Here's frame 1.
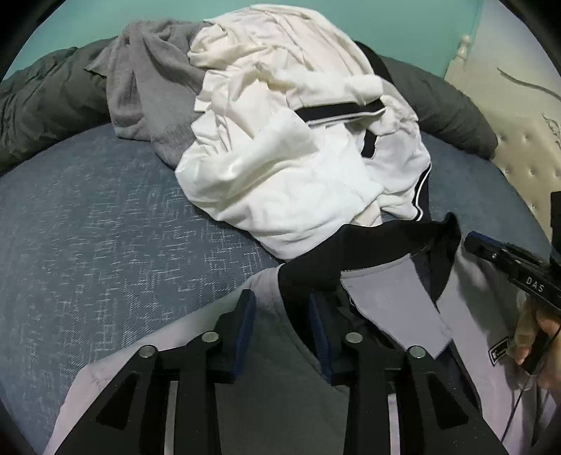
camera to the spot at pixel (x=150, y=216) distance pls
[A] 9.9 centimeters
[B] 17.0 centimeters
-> B
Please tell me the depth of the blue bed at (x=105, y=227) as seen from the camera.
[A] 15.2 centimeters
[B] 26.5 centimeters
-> A
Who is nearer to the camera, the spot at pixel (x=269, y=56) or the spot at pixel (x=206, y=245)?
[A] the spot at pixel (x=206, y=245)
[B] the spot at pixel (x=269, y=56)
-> A
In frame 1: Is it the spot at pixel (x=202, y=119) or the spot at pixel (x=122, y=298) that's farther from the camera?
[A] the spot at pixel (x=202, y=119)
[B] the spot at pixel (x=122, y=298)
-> A
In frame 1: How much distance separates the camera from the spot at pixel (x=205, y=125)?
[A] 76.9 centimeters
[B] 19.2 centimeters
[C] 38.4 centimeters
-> B
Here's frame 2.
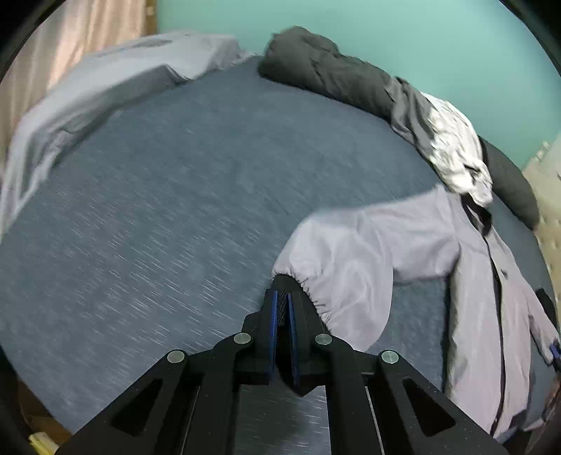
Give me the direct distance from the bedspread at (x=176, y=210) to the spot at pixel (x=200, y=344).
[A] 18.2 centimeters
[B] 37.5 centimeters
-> A
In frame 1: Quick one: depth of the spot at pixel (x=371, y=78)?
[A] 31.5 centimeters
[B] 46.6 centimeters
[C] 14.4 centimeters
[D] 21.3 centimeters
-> D
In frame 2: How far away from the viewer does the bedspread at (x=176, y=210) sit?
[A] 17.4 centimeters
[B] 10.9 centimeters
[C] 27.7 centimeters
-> C
